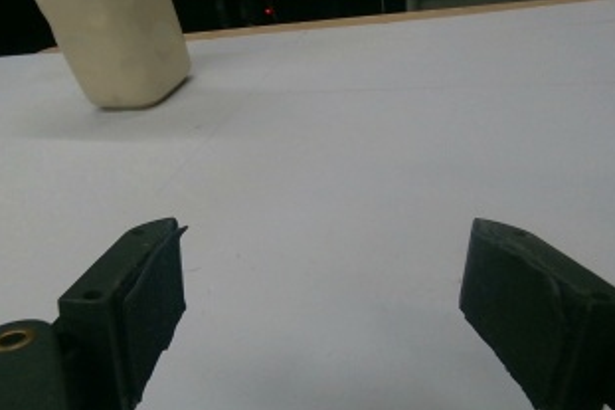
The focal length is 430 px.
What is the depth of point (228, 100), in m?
0.343
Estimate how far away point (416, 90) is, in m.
0.294
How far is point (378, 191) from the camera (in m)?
0.219
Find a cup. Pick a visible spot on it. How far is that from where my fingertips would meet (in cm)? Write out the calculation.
Where the fingertips would meet: pixel (322, 260), depth ≈ 11.2 cm
Cup: pixel (117, 52), depth ≈ 32.7 cm
Ahead = object depth − fingertip depth = 32.7 − 11.2 = 21.5 cm
Right of the fingertips ≈ -13.9 cm
Down from the fingertips ≈ -14.6 cm
Total distance = √(ahead² + right² + down²) = √(21.5² + (-13.9)² + (-14.6)²) = 29.5 cm
